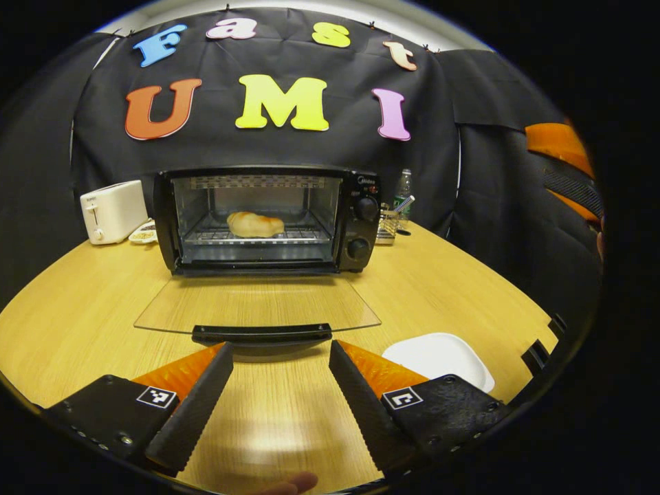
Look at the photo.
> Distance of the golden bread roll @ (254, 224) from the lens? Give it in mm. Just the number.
314
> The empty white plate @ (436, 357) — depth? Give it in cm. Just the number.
20.1
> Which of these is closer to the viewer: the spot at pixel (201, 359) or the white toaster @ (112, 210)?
spot at pixel (201, 359)
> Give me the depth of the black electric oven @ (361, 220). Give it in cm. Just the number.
32.2
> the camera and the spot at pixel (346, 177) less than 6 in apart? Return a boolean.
false
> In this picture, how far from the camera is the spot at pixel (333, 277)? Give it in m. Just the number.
0.367
